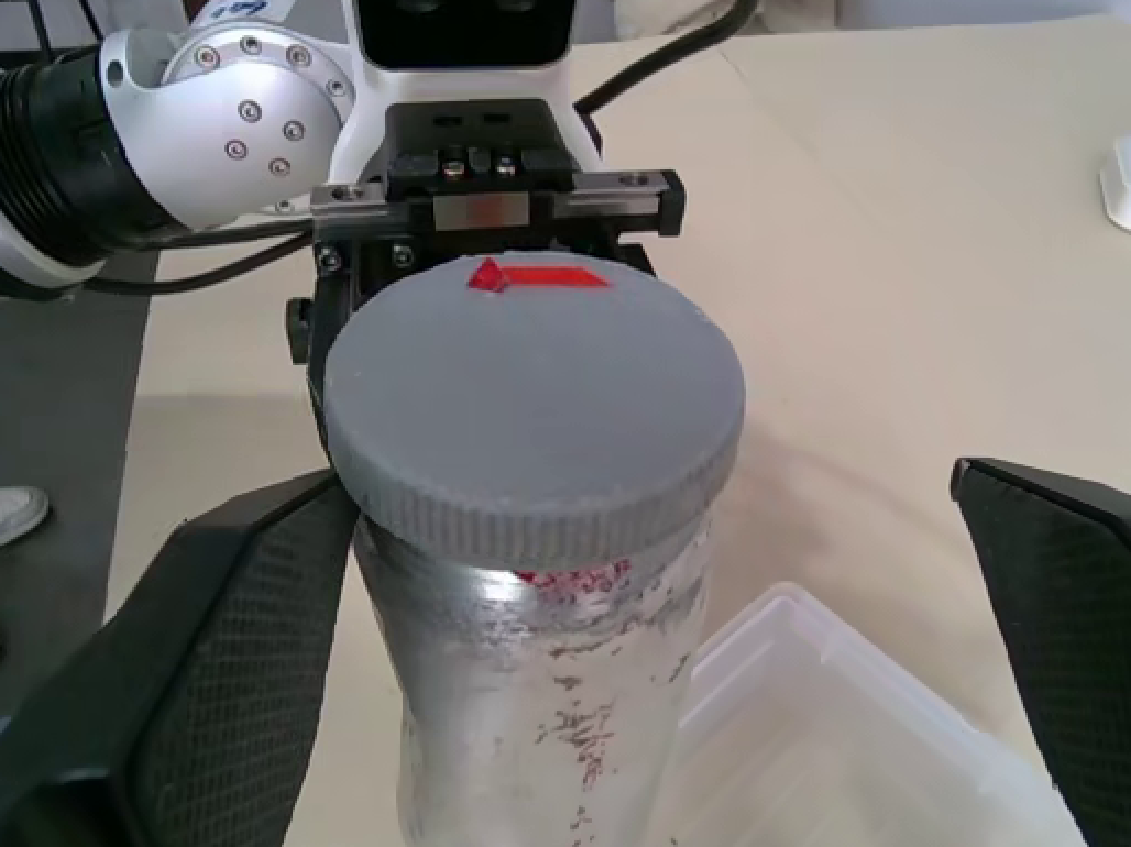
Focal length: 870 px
(1) Quick check: the grey lid wider than 8 cm?
[1] No [2] Yes
Solution: [1]
(2) Report the depth value at the grey lid.
[1] 8.9 cm [2] 13.2 cm
Solution: [1]
